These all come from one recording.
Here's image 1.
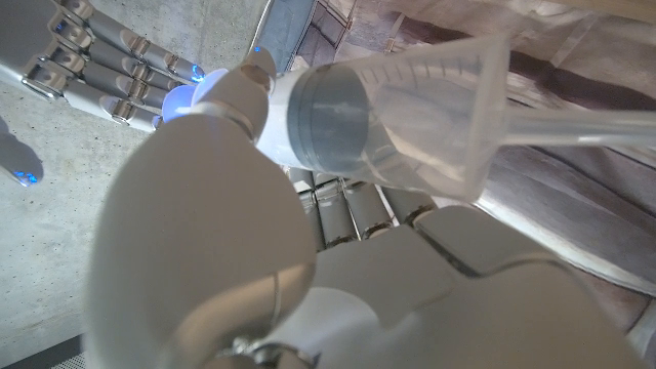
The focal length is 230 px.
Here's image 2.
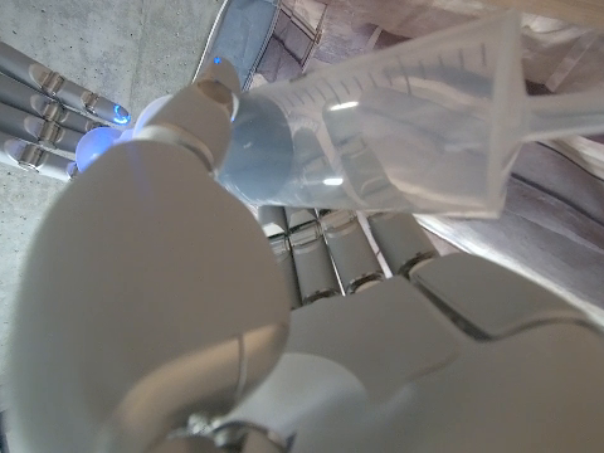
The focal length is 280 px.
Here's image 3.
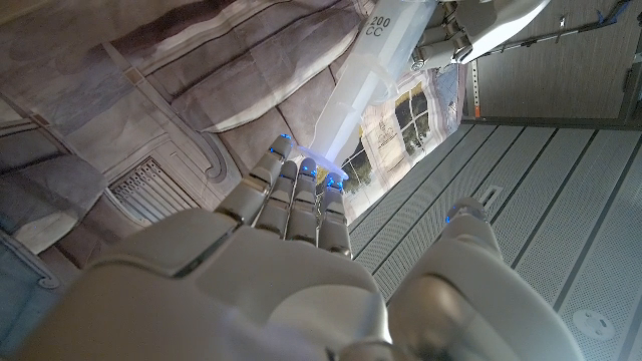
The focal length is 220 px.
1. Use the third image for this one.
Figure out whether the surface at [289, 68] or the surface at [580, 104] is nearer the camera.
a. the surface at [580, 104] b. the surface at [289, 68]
b.
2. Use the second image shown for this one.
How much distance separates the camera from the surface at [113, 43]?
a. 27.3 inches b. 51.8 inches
a.
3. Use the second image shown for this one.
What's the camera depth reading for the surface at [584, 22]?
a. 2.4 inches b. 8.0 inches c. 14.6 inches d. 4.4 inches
c.
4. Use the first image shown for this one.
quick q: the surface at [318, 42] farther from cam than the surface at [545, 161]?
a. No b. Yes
b.
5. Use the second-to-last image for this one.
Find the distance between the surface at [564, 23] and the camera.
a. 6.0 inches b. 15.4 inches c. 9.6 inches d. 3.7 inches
b.
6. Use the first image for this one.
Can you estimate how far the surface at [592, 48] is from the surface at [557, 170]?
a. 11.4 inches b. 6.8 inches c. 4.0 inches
b.
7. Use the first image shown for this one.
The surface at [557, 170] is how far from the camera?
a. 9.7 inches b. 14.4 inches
b.
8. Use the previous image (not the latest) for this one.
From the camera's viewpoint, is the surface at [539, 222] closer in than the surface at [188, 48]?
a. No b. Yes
b.
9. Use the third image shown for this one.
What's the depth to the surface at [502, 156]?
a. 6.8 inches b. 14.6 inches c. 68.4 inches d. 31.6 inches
c.
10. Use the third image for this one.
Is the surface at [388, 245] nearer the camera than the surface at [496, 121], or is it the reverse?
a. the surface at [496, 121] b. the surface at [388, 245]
b.
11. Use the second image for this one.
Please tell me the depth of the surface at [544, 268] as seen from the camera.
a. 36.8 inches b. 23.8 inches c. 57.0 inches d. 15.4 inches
d.
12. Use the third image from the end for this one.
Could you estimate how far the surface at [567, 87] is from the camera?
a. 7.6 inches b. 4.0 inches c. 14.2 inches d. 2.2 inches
c.
